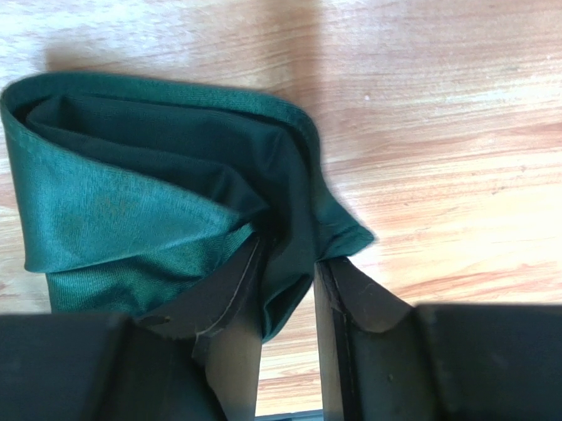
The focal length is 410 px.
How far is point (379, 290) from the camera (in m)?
0.091
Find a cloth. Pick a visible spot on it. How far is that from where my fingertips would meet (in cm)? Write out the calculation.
Where the fingertips would meet: at (288, 240), depth ≈ 14.9 cm
Cloth: at (166, 166), depth ≈ 14.5 cm
Forward = object depth - fingertip depth = 14.5 - 14.9 = -0.4 cm
Right of the fingertips ≈ -4.4 cm
Down from the fingertips ≈ -2.7 cm
Total distance = √(forward² + right² + down²) = √((-0.4)² + (-4.4)² + (-2.7)²) = 5.2 cm
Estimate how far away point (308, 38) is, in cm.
12.4
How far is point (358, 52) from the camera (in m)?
0.128
